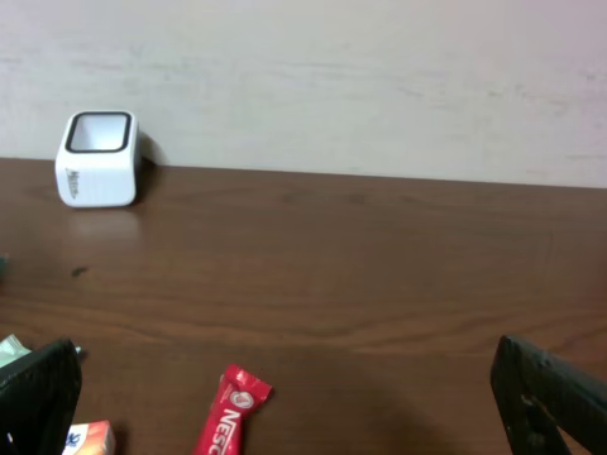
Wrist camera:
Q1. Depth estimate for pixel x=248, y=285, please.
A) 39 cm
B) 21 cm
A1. A) 39 cm

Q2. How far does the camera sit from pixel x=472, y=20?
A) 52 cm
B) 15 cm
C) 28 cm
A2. A) 52 cm

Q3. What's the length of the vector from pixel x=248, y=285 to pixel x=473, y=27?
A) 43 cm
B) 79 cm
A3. A) 43 cm

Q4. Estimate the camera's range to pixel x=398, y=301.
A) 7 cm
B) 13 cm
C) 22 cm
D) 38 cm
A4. D) 38 cm

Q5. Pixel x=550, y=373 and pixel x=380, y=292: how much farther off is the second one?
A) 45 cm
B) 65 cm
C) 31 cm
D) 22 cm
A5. C) 31 cm

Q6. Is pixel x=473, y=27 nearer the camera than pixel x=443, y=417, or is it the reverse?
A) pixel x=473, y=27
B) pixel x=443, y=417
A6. B) pixel x=443, y=417

